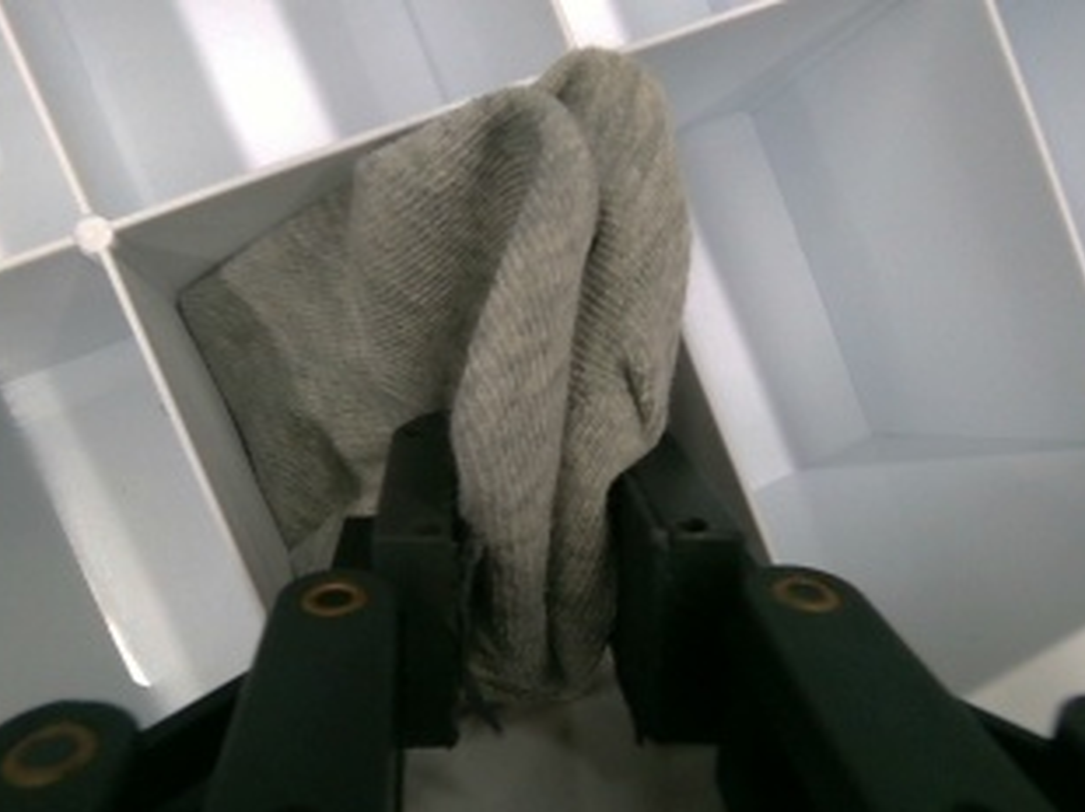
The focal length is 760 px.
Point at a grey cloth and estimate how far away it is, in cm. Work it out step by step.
Pixel: (467, 288)
Opposite edges: (392, 148), (611, 602)
Size in the image = sqrt((611 - 392)^2 + (602 - 148)^2) = 504 px
True size: about 5.0 cm
Depth = focal length * true size / size in the image = 760 * 5.0 / 504 = 7.5 cm
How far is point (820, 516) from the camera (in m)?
0.128
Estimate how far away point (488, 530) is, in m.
0.070
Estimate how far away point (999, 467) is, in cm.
11.7
